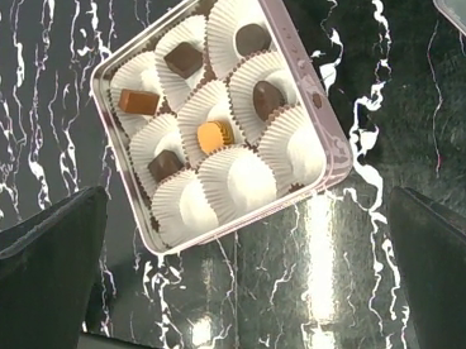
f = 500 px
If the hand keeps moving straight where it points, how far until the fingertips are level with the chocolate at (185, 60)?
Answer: 25.5 centimetres
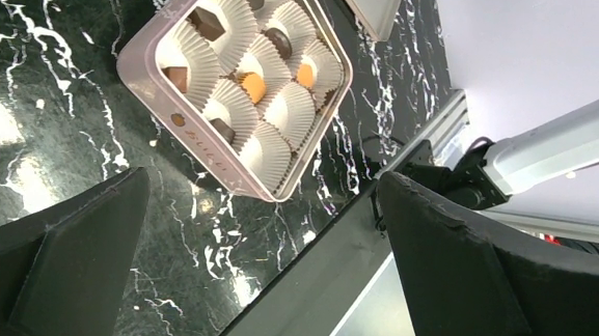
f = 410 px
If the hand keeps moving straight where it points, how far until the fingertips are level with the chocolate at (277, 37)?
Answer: 24.8 centimetres
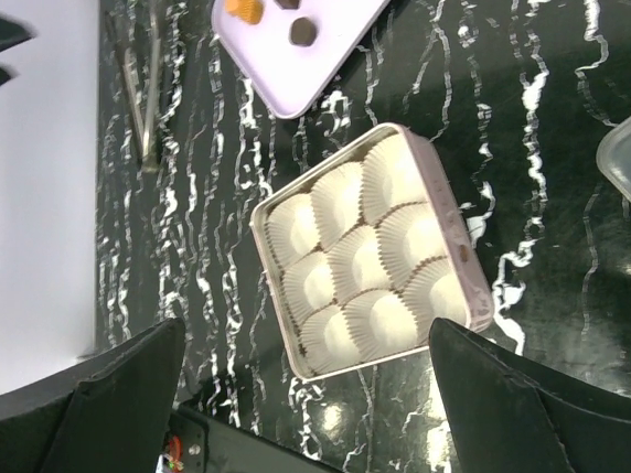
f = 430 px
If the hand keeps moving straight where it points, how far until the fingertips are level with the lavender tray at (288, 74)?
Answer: 39.3 centimetres
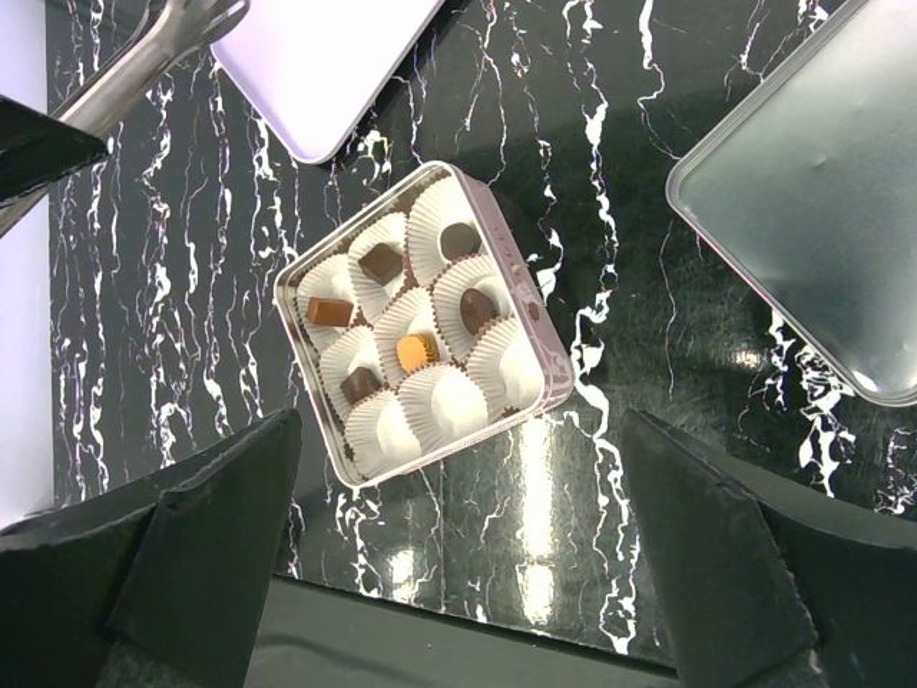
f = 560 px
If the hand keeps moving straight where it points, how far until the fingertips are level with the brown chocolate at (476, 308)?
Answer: 20.1 centimetres
